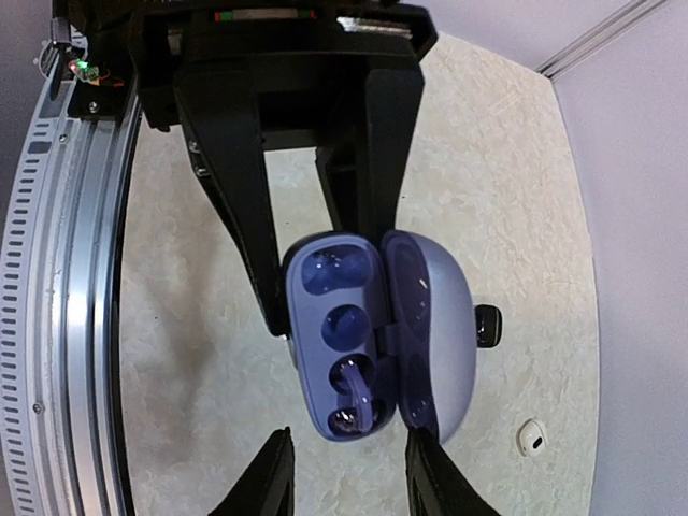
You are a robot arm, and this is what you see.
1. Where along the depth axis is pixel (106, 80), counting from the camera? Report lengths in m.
0.300 meters
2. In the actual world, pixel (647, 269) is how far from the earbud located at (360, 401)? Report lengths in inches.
24.4 inches
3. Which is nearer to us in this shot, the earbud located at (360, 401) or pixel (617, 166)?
the earbud located at (360, 401)
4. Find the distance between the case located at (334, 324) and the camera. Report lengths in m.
0.097 meters
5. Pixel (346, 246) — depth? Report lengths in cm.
9.4 centimeters
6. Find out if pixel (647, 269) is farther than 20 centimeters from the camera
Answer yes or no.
yes
